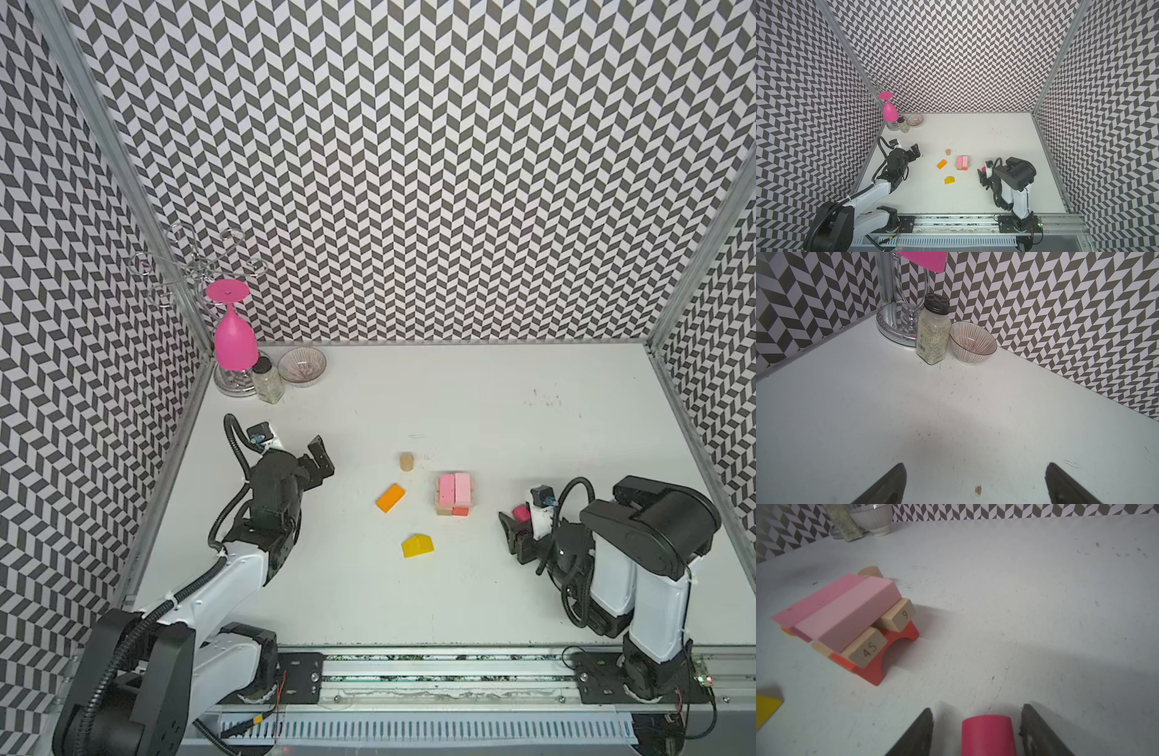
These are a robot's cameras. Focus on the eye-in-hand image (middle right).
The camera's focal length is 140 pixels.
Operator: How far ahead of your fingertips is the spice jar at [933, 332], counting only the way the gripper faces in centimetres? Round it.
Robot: 21 cm ahead.
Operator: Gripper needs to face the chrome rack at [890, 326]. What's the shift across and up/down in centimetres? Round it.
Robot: That's 18 cm to the left and 7 cm up.
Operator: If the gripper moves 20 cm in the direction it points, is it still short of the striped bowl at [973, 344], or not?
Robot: yep
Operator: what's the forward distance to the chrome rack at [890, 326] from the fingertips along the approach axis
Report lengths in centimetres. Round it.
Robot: 28 cm.
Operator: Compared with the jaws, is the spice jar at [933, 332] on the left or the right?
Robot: The spice jar at [933, 332]? left.
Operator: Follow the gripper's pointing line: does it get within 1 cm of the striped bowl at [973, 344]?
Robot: nope
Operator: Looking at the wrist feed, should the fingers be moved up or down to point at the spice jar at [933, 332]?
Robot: I'd say up.
